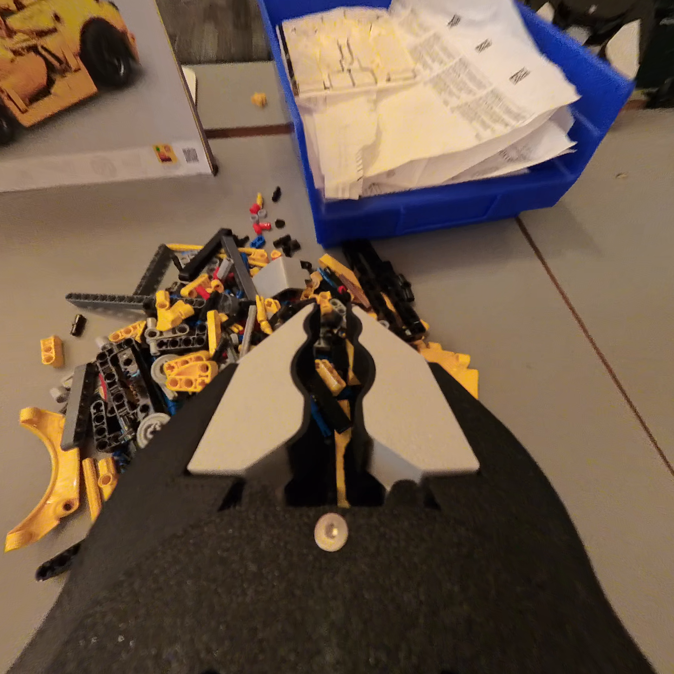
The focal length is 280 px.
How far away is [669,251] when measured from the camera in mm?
251

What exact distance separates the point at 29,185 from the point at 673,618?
0.55 m

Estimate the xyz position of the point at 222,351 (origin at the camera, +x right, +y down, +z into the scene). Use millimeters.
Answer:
(-64, 8, 157)

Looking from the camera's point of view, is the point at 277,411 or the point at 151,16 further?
the point at 151,16

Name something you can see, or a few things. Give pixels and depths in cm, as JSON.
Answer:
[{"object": "blue bin", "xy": [437, 211], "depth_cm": 21.3}]

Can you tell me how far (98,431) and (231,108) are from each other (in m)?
0.38

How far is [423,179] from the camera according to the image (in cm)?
21.5

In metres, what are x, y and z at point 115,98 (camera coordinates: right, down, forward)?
(-0.182, -0.196, 0.232)

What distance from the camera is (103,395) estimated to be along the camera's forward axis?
0.18m

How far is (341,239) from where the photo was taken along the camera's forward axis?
215mm

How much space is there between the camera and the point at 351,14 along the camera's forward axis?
0.29m

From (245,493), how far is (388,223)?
201mm

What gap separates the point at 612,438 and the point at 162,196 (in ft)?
1.33

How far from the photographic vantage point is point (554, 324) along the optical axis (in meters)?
0.22

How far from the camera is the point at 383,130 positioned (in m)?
0.23

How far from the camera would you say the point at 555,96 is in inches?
7.50

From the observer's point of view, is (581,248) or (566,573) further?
(581,248)

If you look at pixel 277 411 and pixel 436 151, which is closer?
pixel 277 411
